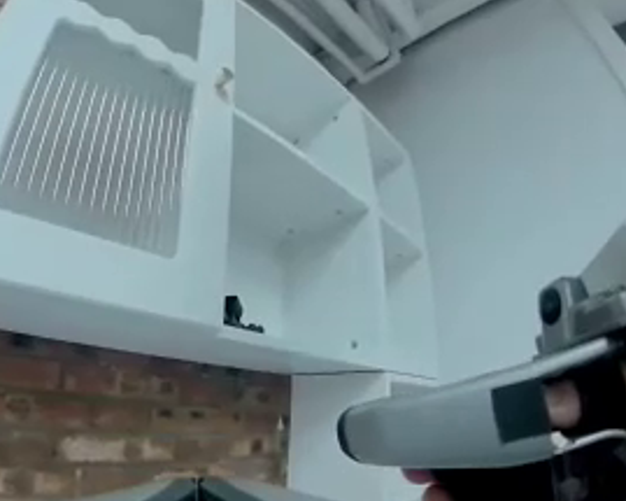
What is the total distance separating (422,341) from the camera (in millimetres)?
897

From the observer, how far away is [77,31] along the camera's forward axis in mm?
306

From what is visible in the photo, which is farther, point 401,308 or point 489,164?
point 489,164

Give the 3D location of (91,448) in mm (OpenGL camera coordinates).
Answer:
(-348, -326, -437)

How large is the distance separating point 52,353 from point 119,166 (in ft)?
1.159

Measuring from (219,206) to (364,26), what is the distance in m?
1.292

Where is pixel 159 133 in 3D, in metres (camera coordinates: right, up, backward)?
(-0.160, 0.134, -0.358)

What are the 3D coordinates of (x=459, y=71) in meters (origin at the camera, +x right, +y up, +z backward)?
(0.651, 0.762, -1.508)

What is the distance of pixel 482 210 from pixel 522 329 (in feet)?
1.402

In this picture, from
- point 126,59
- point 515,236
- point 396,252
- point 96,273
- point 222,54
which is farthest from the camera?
point 515,236

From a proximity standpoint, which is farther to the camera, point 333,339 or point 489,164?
point 489,164

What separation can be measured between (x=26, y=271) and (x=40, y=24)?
0.269 meters

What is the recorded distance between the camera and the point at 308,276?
2.648 feet

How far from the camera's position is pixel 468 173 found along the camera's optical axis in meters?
1.369

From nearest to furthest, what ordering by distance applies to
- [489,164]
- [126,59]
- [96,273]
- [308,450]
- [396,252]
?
[96,273] < [126,59] < [308,450] < [396,252] < [489,164]

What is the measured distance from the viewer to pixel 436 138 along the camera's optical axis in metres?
1.487

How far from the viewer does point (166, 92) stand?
0.385m

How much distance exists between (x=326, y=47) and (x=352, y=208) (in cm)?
100.8

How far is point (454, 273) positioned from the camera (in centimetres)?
128.4

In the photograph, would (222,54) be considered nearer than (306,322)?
Yes

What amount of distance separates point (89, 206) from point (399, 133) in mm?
1522

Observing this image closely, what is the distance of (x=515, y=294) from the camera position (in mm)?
1149

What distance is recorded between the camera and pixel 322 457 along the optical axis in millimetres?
647
